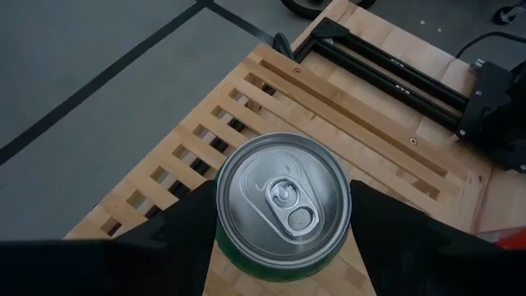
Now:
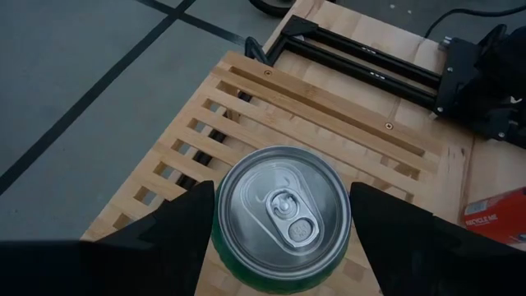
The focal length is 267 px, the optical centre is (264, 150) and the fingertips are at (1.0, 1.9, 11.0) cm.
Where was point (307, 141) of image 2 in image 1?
[325, 142]
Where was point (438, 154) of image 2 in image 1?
[461, 177]
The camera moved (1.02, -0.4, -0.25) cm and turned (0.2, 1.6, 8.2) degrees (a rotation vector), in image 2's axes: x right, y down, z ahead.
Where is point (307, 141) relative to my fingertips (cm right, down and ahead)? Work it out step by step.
Same point in image 1: (325, 142)
Lens distortion: small, but the point shifts too little to triangulate reliably
Depth by eye ≈ 26.0 cm
Right of the camera = (x - centre x) × depth / focal length = (307 - 264) × 26.0 / 267 = 4.2 cm
Down from the camera = (y - centre y) × depth / focal length = (141 - 150) × 26.0 / 267 = -0.9 cm
Offset = (right, down, depth) - fingertips = (4.2, -0.9, 26.0) - (1.0, 1.9, 11.0) = (3.2, -2.8, 15.0) cm
Between the fingers? no
